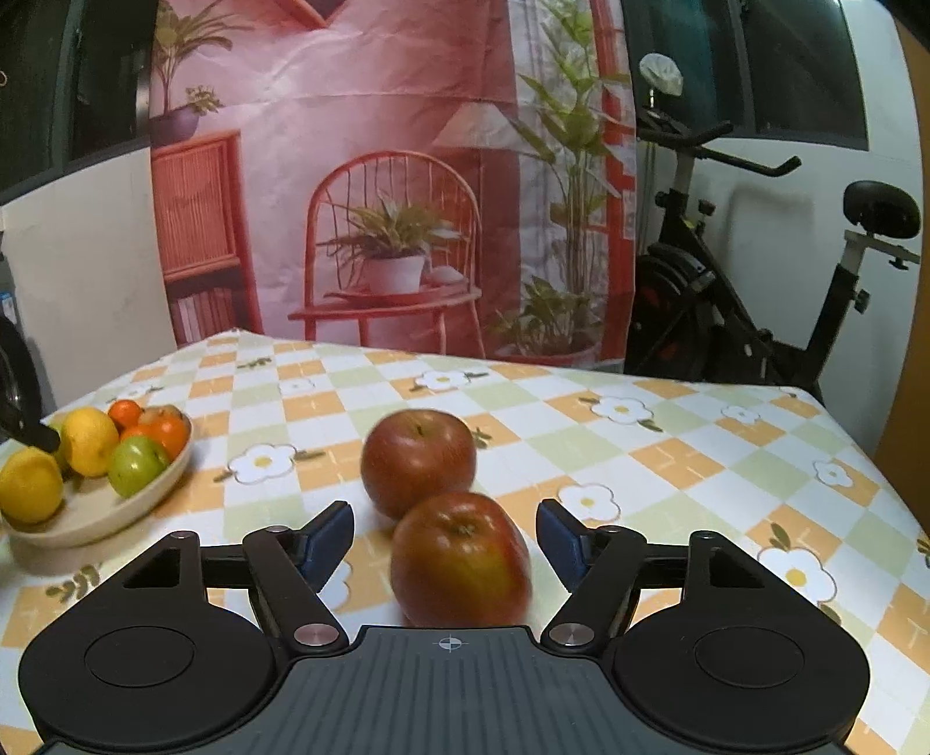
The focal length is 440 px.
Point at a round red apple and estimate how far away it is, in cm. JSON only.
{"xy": [460, 557], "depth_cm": 14.7}
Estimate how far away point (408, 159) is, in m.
0.842
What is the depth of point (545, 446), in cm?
31.1
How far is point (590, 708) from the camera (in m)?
0.041
